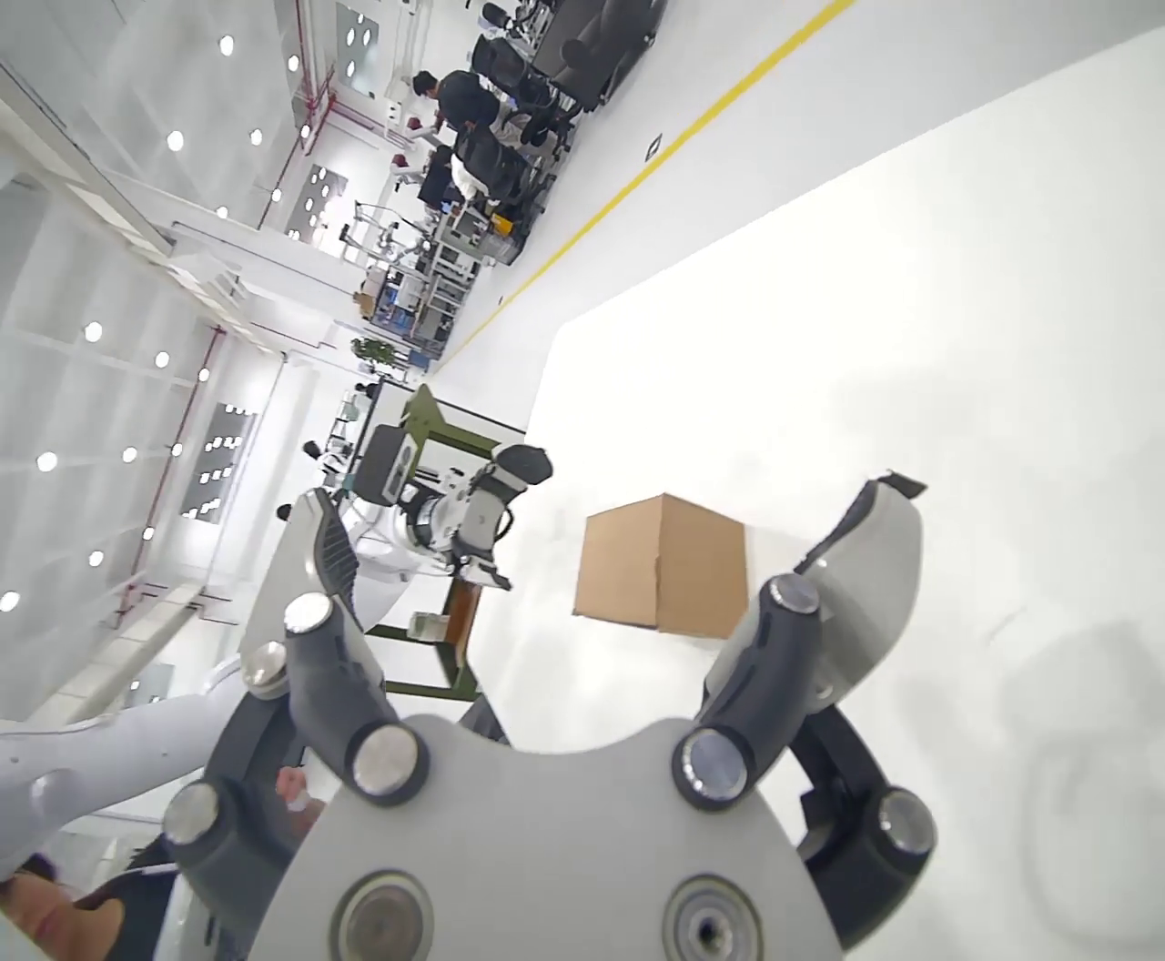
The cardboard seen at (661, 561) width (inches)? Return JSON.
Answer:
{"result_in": 4.6}
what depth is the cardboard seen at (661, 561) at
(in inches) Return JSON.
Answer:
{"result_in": 10.7}
